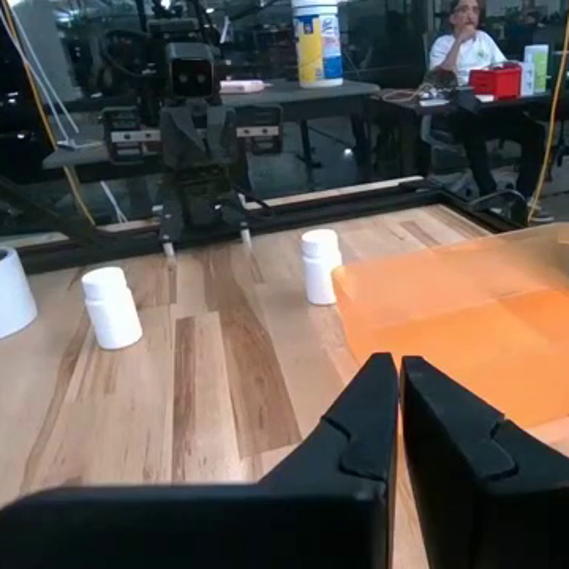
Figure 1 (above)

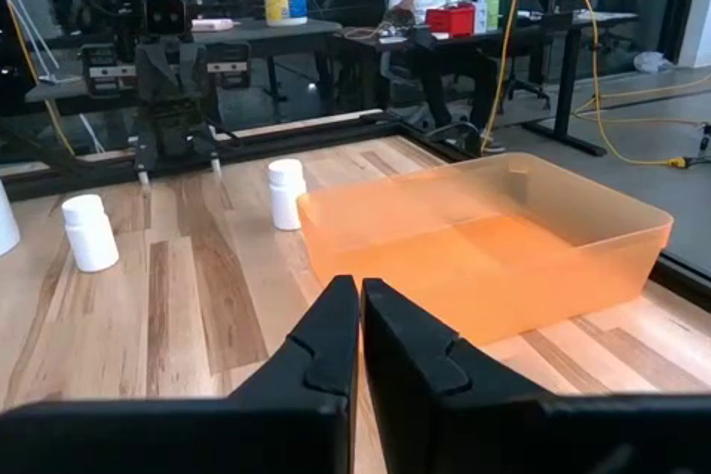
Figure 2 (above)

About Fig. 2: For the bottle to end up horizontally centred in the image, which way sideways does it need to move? right
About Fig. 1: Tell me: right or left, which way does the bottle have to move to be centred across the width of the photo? right
